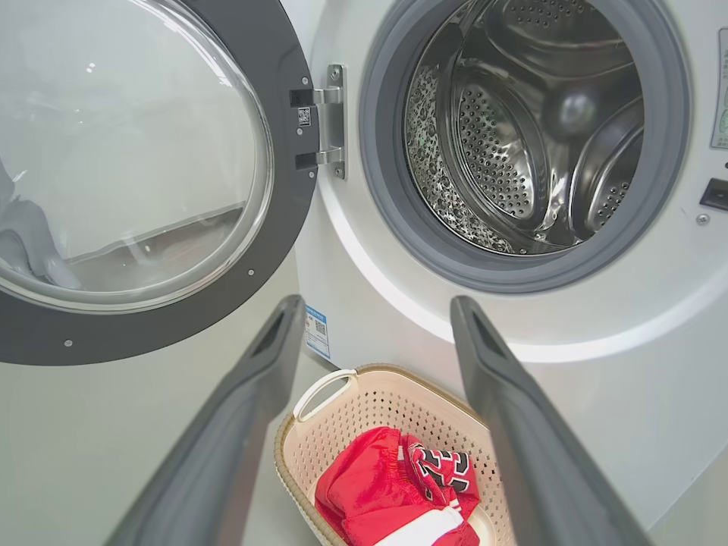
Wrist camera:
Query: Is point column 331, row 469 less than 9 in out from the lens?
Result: No
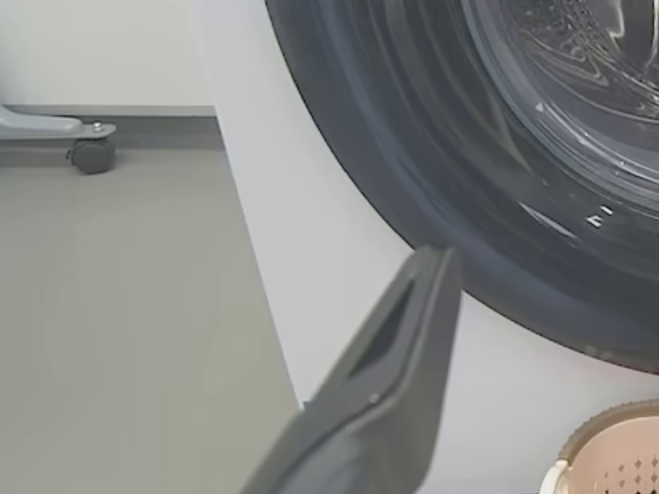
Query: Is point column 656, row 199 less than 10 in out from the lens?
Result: No
